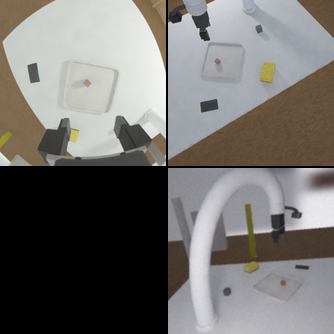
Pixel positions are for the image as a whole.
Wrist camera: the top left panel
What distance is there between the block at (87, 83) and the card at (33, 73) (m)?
0.243 m
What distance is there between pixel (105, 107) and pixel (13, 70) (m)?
0.484 m
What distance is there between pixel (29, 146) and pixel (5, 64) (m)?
1.778 m
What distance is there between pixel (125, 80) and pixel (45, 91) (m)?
0.359 m
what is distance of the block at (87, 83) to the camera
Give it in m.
0.338 m
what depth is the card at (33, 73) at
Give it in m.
0.357 m
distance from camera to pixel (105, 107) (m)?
0.380 m
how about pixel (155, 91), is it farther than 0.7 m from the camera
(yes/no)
No
